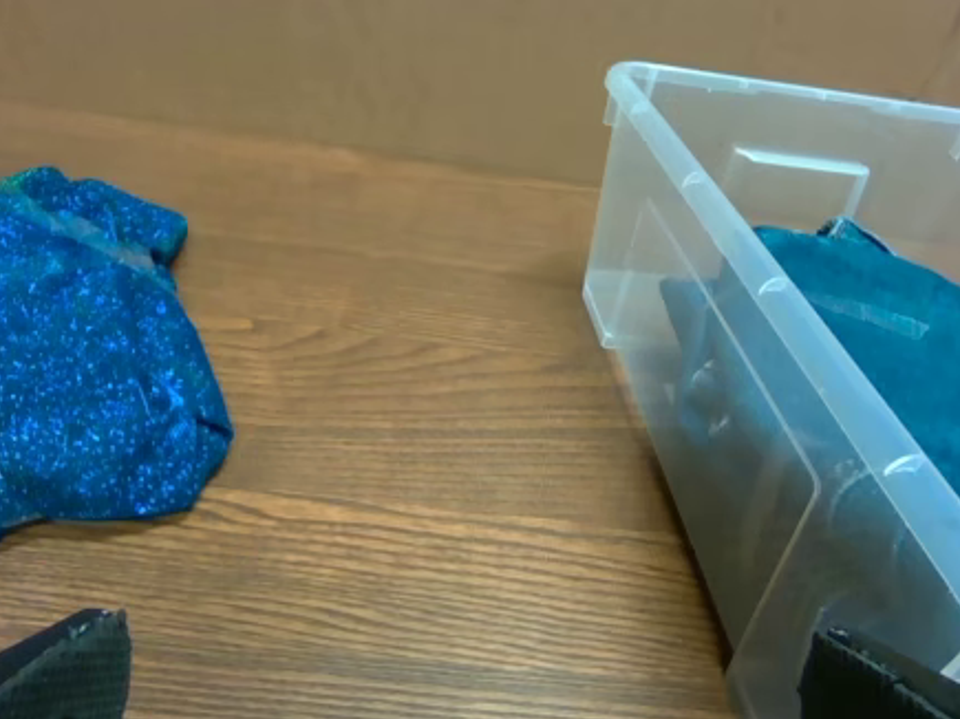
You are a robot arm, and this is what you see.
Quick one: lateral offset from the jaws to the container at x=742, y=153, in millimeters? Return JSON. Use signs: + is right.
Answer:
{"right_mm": 162}
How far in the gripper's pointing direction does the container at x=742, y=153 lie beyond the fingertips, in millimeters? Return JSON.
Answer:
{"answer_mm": 380}
